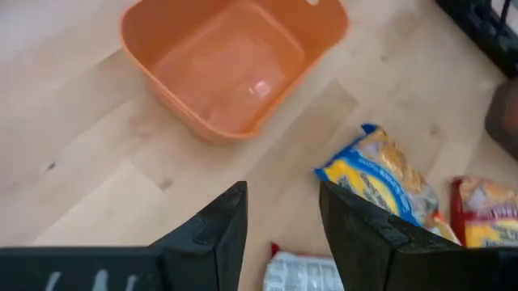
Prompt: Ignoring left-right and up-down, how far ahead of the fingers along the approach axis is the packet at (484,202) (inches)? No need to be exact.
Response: 8 in forward.

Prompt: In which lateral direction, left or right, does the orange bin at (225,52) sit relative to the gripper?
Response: It's left for the orange bin at (225,52).

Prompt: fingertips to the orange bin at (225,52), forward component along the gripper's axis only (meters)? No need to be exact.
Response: 0.23 m or so.

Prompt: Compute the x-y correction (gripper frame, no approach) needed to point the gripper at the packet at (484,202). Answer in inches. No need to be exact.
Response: In the tool frame, pointing the fingers straight at the packet at (484,202) calls for a shift of 11 in right and 5 in down.

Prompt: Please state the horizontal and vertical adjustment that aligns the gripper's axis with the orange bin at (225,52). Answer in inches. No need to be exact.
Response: It's 2 in left and 2 in up in the gripper's frame.

